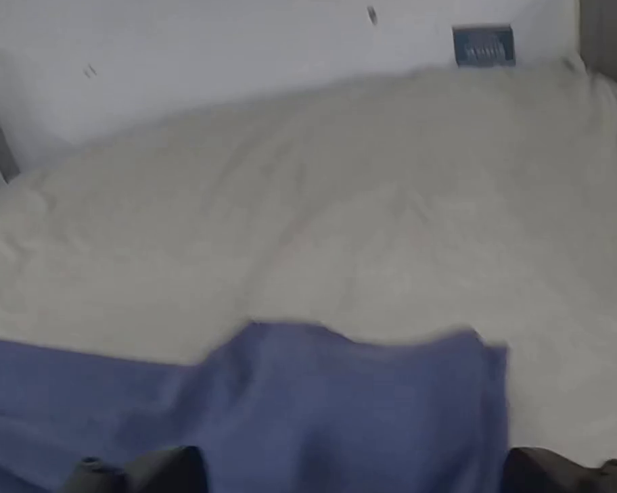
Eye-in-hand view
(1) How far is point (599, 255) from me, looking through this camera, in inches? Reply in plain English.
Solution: Looking through the camera, point (599, 255) is about 9.8in away.
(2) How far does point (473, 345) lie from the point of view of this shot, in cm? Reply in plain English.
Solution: Relative to the camera, point (473, 345) sits at a depth of 20.4cm.
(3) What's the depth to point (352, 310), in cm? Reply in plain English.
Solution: In this image, the depth of point (352, 310) is roughly 27.9cm.
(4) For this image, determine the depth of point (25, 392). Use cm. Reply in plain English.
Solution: Point (25, 392) appears at a camera distance of 27.9cm.
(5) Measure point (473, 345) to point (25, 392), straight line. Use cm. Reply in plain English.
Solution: The 3D distance between point (473, 345) and point (25, 392) comes to 37.7cm.
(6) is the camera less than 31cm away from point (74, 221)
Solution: Nope.
